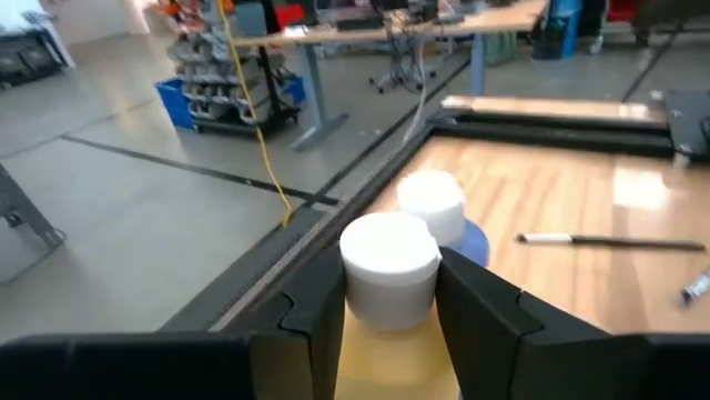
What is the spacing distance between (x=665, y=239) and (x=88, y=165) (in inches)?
145.40

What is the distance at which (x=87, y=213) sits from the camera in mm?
2304

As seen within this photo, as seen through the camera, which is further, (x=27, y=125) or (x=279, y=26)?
(x=27, y=125)

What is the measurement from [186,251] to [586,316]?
189.8 centimetres

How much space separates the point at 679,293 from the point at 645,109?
14.87 inches

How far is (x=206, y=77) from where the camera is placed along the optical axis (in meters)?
2.753

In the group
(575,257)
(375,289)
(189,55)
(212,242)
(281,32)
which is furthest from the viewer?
(189,55)

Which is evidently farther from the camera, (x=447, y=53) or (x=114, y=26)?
(x=114, y=26)

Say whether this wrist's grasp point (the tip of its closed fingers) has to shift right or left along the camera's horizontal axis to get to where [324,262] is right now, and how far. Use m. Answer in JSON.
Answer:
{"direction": "left", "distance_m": 0.019}

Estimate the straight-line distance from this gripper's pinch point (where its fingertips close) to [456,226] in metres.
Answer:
0.048

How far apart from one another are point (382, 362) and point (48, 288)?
2284 millimetres

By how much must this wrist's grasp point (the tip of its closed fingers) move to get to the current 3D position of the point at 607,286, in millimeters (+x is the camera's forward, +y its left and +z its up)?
(187, -198, -50)

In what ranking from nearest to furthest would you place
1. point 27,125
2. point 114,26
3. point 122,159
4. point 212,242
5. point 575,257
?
point 575,257 < point 212,242 < point 122,159 < point 27,125 < point 114,26

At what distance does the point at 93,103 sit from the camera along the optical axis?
4383mm

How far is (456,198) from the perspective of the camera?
144mm

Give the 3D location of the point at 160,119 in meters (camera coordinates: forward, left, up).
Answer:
(3.715, 2.058, 0.872)

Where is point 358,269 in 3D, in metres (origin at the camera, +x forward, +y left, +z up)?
(0.090, 0.000, -0.016)

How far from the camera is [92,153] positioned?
3157 mm

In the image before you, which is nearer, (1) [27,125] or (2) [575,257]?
(2) [575,257]

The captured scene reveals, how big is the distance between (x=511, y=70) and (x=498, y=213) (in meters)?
3.524

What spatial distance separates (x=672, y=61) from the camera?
300.0 cm

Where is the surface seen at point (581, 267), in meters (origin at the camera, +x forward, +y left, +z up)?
(0.317, -0.199, -0.057)

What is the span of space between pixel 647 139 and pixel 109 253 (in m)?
2.278

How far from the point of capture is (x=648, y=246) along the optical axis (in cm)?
32.5

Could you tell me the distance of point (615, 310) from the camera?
277mm

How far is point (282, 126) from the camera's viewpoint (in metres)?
3.082

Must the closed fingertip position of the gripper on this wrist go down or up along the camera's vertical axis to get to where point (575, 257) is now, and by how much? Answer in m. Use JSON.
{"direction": "down", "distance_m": 0.030}
